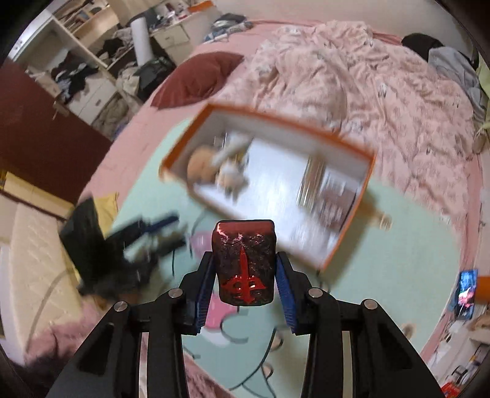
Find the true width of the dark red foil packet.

approx. 1.4 inches

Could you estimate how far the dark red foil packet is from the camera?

approx. 4.2 inches

